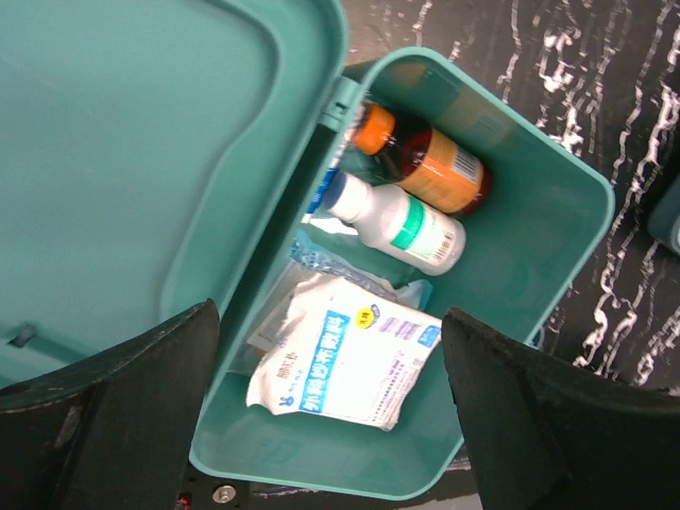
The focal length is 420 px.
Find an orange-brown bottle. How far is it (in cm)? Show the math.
Pixel: (419, 158)
Edge pixels: (402, 188), (436, 131)
Size in the image = sqrt((436 - 402)**2 + (188 - 131)**2) = 66 px
True size ~ 4.0 cm
Distance from the camera = focal length * true size / size in the image = 420 * 4.0 / 66 = 25.5 cm
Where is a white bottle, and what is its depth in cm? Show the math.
Pixel: (393, 222)
Edge pixels: (378, 249), (410, 195)
Size in the image = sqrt((410 - 378)**2 + (249 - 195)**2) = 63 px
True size ~ 4.0 cm
Distance from the camera = focal length * true size / size in the image = 420 * 4.0 / 63 = 26.7 cm
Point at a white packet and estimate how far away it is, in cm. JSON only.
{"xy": [347, 356], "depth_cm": 25.6}
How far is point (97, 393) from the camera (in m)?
0.07
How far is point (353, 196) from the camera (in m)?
0.26
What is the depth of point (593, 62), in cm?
32.1
